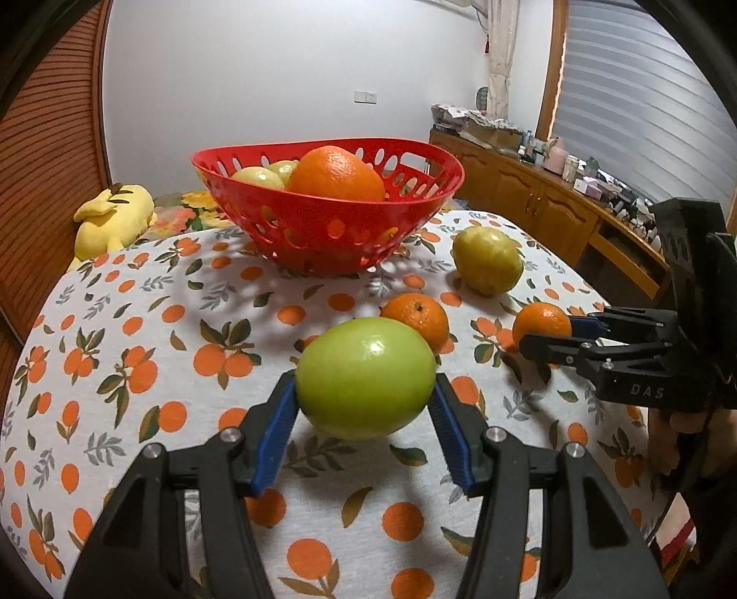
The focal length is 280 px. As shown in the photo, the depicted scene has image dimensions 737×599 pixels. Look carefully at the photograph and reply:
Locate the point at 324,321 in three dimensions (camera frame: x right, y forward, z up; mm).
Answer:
(-32, 207, -11)

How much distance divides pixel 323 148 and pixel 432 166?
2.249m

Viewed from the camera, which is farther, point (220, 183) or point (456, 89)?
point (456, 89)

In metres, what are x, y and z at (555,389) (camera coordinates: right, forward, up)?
(0.146, 0.177, -0.065)

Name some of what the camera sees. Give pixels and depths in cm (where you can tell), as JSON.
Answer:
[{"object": "green apple", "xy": [365, 377], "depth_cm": 9.2}, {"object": "yellow plush toy", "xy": [113, 219]}, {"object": "orange-print tablecloth", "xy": [138, 360], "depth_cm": 15.2}, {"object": "held orange", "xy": [541, 325], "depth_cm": 16.8}]

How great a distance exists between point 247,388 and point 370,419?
9.8cm

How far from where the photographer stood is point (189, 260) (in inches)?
9.67

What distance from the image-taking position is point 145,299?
19.7 cm

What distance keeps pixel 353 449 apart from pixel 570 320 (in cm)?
18.2

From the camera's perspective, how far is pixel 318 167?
184mm

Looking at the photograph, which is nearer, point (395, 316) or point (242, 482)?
point (242, 482)

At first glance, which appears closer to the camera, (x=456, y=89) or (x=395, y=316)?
(x=395, y=316)

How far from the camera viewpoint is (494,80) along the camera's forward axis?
1443 millimetres

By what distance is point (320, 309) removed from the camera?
0.217m

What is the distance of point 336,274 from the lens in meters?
0.246

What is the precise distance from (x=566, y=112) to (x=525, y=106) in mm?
343

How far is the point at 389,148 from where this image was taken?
12.34 inches

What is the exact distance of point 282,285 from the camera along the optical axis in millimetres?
233
